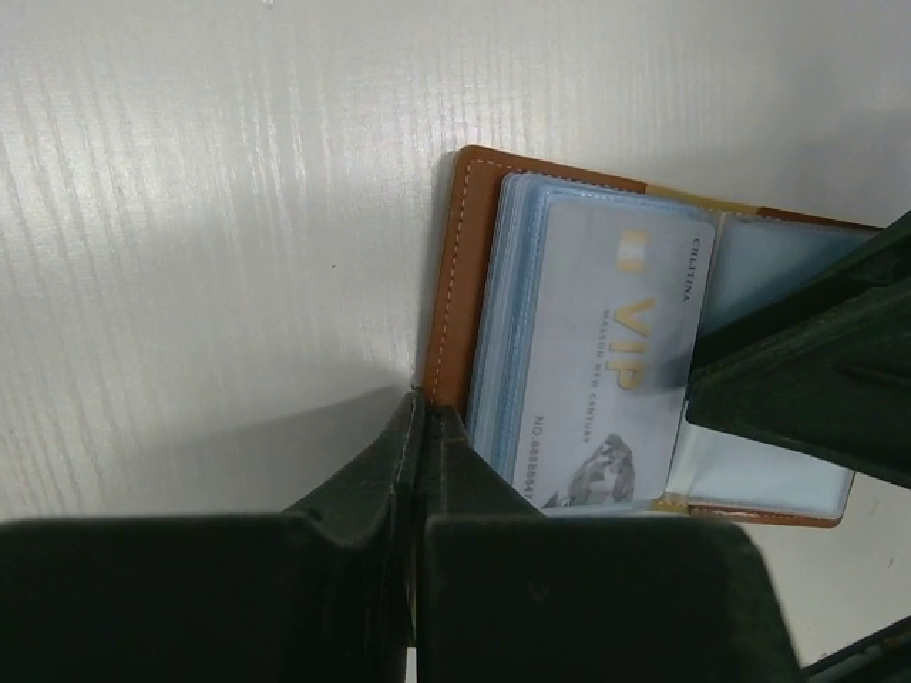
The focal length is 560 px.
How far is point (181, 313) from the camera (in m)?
0.128
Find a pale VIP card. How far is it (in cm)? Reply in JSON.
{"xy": [624, 262], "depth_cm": 15.0}
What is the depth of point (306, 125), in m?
0.130
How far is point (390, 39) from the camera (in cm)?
13.3
